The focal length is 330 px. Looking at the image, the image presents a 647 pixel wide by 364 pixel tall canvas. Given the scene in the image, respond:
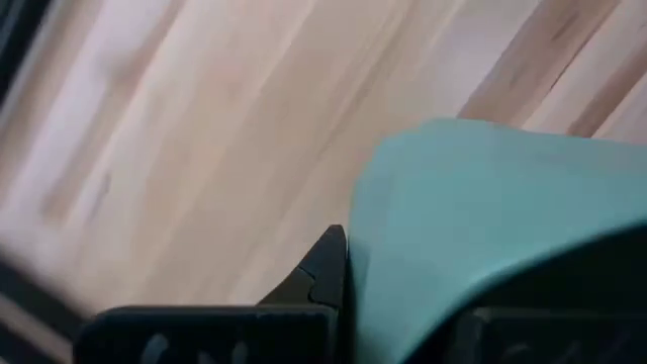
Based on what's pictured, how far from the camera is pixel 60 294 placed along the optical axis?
0.297 meters

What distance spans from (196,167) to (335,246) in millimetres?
213

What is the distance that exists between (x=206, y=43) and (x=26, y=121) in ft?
0.574

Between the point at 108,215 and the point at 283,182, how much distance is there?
0.521 ft

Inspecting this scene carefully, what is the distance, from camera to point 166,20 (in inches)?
10.09

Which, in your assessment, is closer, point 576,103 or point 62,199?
point 576,103

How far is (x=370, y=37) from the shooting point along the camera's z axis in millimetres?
243

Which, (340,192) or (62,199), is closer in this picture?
(340,192)

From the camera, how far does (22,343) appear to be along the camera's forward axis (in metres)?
0.305

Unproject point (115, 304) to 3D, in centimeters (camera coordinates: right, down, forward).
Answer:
(-18.9, 10.8, 29.2)

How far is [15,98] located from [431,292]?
0.369 metres

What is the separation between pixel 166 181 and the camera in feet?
0.896

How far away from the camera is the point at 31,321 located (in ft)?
0.990

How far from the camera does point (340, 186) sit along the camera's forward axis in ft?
0.849

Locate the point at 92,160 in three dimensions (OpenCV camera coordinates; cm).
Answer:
(-19.9, -2.1, 27.7)

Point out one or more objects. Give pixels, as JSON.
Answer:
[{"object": "green mug", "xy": [496, 233]}]

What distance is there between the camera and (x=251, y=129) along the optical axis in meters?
0.260
